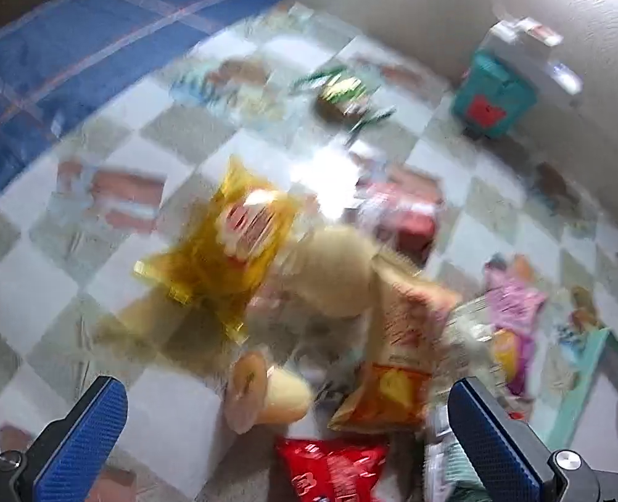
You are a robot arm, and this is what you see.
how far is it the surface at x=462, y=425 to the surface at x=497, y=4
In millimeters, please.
448 millimetres

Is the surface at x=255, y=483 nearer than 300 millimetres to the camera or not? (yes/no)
Yes

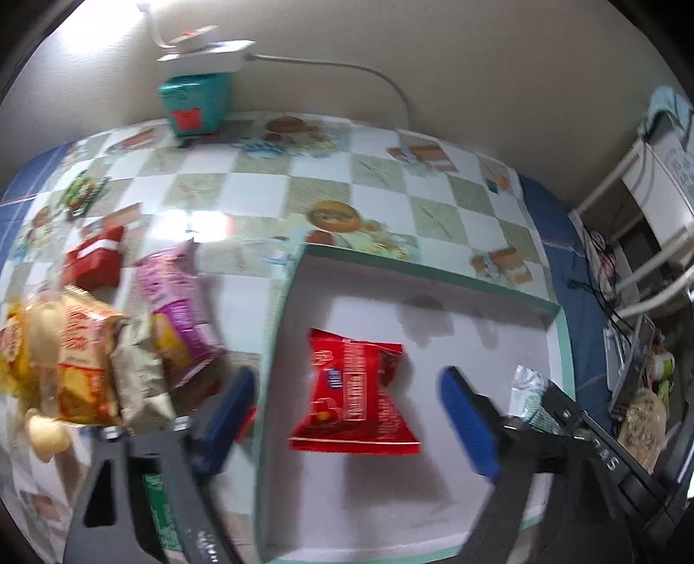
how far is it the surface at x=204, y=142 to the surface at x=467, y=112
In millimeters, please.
380 millimetres

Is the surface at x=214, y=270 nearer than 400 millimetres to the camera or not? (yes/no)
Yes

